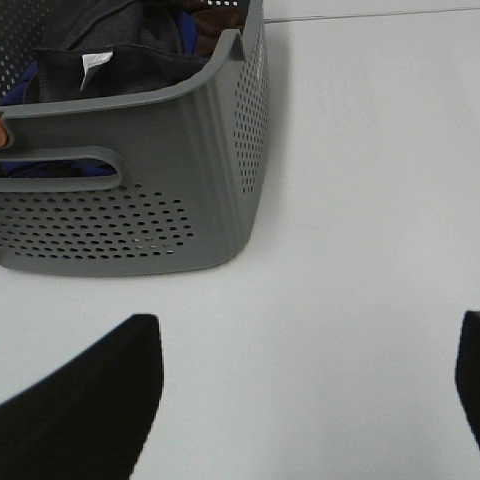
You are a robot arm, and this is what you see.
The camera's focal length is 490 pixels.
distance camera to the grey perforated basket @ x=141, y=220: 360 millimetres.
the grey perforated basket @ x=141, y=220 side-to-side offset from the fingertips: 118 millimetres to the left.
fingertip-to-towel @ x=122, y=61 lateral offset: 156 millimetres to the left.
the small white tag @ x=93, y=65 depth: 412 millimetres.
